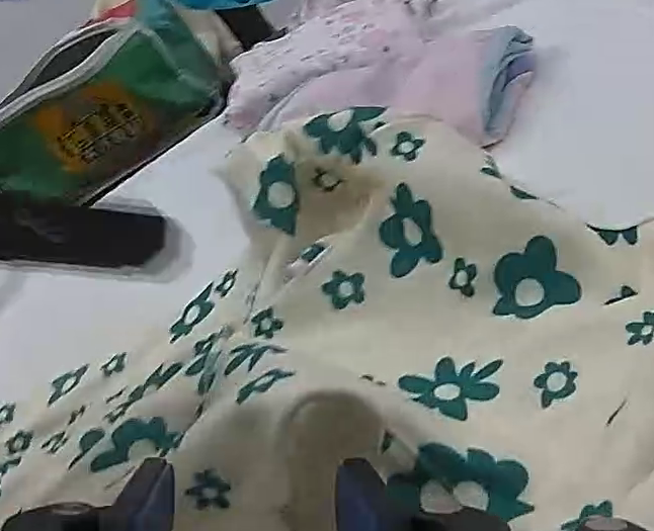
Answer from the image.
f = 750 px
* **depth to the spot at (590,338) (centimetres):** 18.6
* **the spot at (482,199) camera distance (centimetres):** 23.7
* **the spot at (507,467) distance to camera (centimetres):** 15.2
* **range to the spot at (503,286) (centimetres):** 22.8
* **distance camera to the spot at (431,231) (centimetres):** 24.8
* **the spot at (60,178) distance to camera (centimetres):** 82.2
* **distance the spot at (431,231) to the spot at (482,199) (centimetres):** 2.1
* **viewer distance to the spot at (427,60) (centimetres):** 40.4
